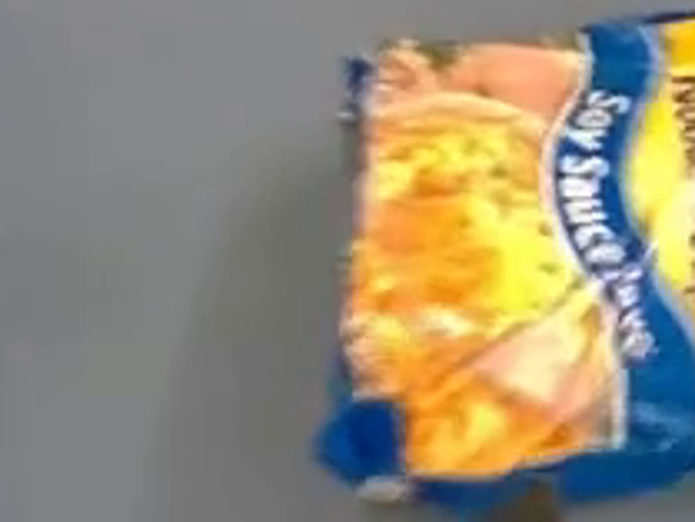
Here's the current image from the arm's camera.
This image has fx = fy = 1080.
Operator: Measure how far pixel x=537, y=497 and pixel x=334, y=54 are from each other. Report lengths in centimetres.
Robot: About 24.3 centimetres
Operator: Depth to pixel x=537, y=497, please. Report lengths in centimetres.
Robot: About 9.6 centimetres
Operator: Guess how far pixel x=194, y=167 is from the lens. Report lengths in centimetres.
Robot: About 30.3 centimetres
